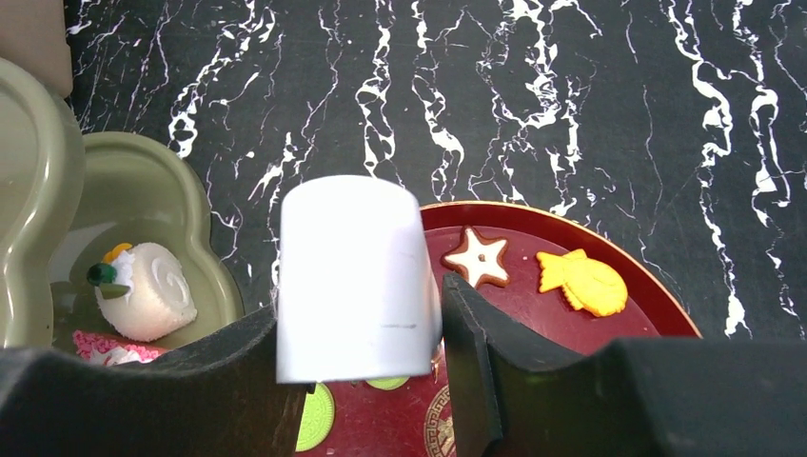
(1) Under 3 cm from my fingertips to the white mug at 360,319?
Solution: No
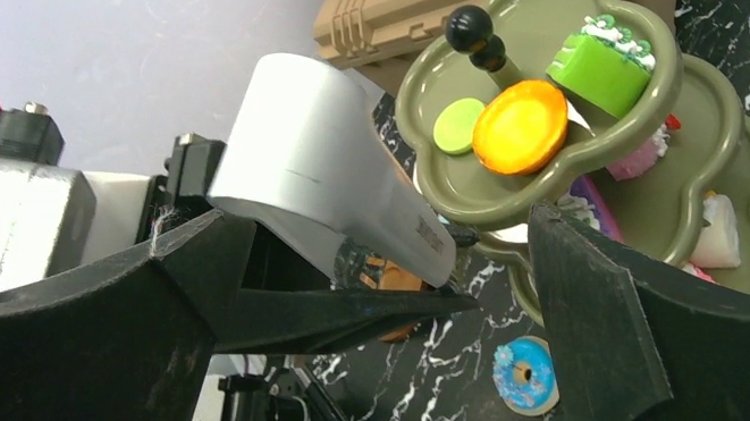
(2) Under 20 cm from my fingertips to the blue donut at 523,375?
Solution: No
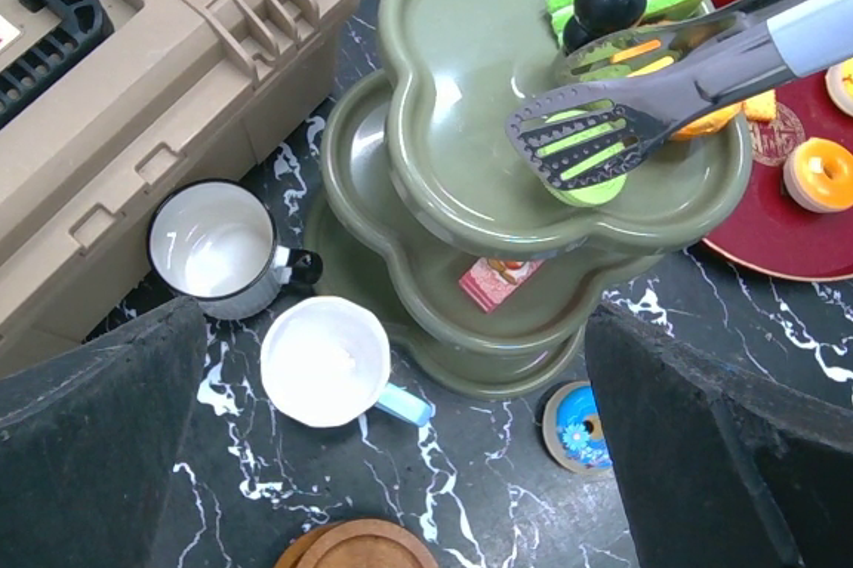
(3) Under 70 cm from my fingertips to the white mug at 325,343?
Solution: Yes
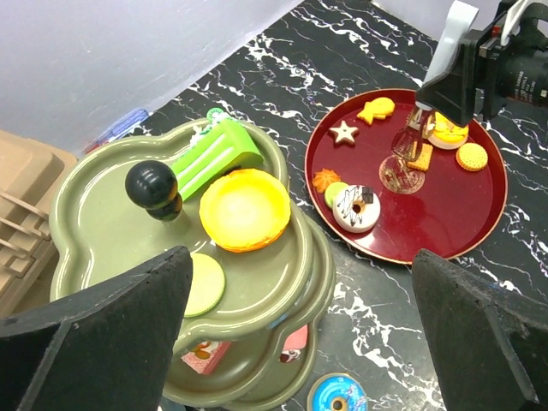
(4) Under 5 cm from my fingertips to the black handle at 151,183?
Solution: No
